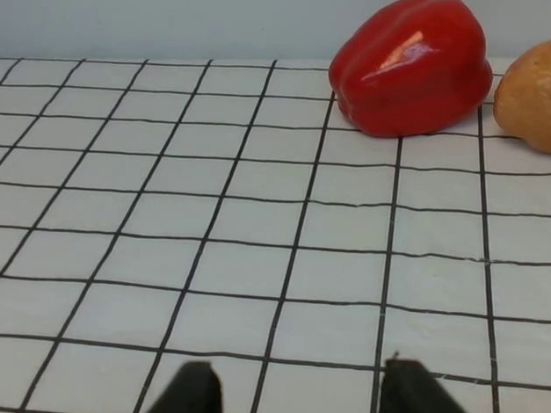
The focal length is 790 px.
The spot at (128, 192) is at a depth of 0.43 m.
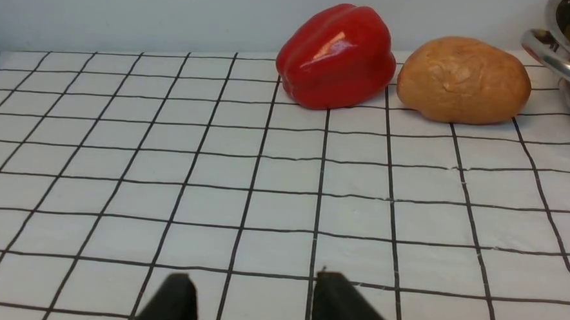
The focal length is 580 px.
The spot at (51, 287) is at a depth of 0.32 m.
